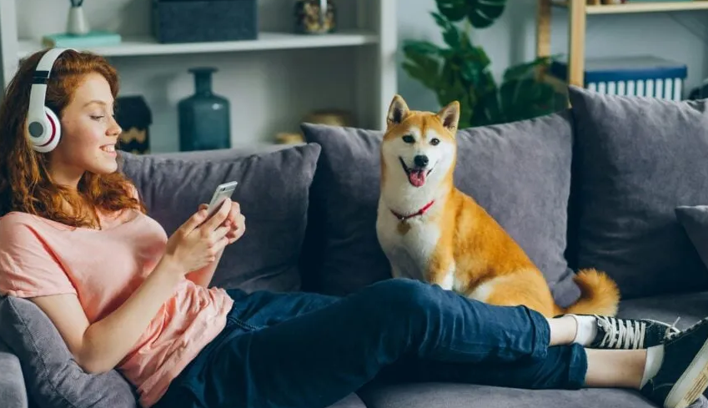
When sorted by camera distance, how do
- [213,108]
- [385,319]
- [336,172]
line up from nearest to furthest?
[385,319]
[336,172]
[213,108]

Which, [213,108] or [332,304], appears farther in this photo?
[213,108]

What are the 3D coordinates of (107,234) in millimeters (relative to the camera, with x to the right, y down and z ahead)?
(-449, 55, 2029)

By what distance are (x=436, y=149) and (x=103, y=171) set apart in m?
0.63

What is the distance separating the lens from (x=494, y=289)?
2.21 meters

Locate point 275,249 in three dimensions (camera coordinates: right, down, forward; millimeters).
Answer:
(-164, 94, 2327)

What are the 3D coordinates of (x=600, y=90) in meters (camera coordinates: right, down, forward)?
(0.76, -0.35, 3.46)

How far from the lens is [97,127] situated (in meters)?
1.99

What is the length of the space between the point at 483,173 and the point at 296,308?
0.53 m

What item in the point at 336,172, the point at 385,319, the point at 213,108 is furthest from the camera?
the point at 213,108

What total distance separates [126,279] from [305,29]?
150cm

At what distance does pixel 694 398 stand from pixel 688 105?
2.79 ft

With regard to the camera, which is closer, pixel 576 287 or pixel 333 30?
pixel 576 287

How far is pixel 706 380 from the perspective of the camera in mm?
1982

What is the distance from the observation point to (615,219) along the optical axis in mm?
2500

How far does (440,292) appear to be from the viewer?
1.98 meters

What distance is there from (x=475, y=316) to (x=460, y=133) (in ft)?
2.04

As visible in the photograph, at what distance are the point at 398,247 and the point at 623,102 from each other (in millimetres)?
686

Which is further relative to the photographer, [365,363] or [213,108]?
[213,108]

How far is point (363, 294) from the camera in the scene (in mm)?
1961

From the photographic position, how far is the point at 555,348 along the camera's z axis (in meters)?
2.06

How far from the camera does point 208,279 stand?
218 cm

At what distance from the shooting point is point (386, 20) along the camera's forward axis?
3208mm
